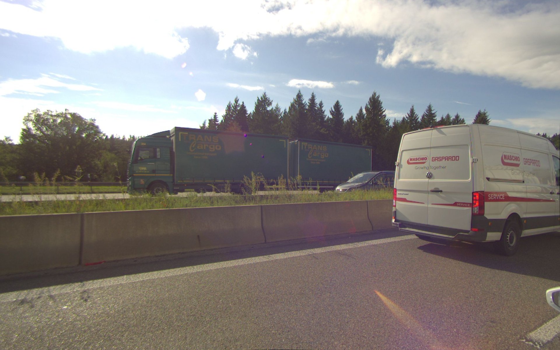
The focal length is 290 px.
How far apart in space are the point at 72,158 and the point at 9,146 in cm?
947

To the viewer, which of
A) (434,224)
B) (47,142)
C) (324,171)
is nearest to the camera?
(434,224)

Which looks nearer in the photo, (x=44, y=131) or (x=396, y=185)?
(x=396, y=185)

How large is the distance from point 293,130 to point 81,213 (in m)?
71.1

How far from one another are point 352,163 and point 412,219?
61.7 feet

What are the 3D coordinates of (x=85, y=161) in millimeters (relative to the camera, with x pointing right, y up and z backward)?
(-37853, 2839, -55274)

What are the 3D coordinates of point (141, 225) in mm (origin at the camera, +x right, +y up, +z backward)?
(-2668, -881, -5451)

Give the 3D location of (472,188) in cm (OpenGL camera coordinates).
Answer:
(338, -20, -510)

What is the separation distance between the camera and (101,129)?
57.0 meters

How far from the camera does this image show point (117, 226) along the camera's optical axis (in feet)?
17.2

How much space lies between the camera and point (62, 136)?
50125mm

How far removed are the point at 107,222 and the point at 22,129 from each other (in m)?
63.7

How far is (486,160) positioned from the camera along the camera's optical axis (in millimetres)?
5449

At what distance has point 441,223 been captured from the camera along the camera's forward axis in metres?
5.12

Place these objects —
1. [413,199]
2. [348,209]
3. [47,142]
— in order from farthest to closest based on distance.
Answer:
[47,142]
[348,209]
[413,199]

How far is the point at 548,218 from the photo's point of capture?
673 cm

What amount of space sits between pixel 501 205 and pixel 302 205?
4.14 meters

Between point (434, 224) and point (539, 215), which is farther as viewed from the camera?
point (539, 215)

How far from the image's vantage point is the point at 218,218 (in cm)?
624

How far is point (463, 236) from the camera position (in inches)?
197

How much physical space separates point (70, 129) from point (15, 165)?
33.2 feet

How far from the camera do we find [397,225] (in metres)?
5.78
